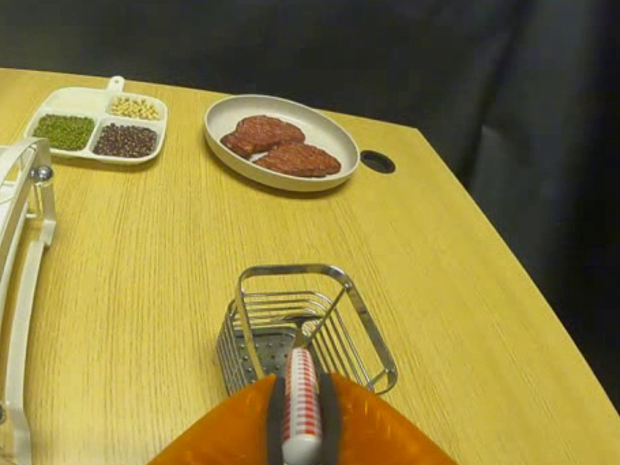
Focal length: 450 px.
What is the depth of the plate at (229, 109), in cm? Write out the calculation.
True size ≈ 20.8 cm
Edges: (204, 118), (356, 169)
Size in the image = √((356 − 204)² + (169 − 118)²) = 160 px
Distance from the camera = focal length × true size / size in the image = 450 × 20.8 / 160 = 58.5 cm
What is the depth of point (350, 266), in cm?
43.6
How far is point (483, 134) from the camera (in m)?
1.048
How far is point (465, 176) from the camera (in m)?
1.099
